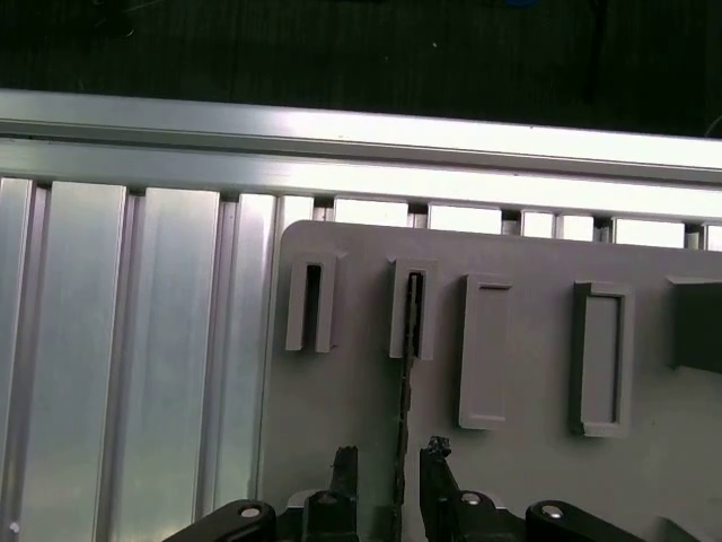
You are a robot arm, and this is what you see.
Given the point at [419, 95] and the point at [46, 512], the farther one from the lens is the point at [419, 95].
Between the point at [419, 95] and the point at [522, 484], the distance is 96.6 cm.
The point at [93, 181] appears at a camera distance of 18.6 cm.
The camera is separated from the point at [586, 184] by 18.9 cm.
The z-distance from the camera to the point at [493, 368] is 17.0 cm.
Looking through the camera, the point at [28, 455] is about 18.2 cm away.
From the viewpoint of this photo, the point at [522, 484] is 17.8 cm away.
